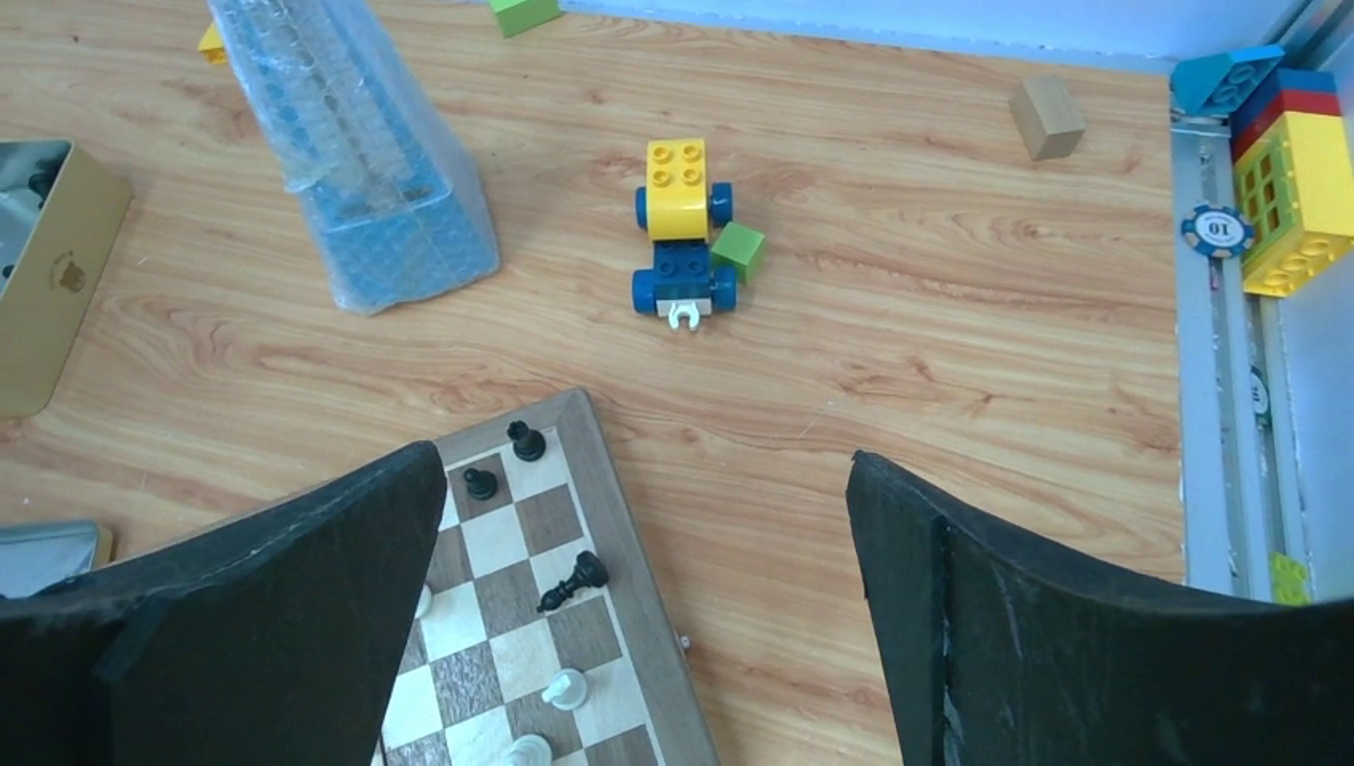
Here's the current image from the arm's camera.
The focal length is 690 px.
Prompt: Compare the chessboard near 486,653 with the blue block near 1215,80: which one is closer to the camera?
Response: The chessboard, by the look of it.

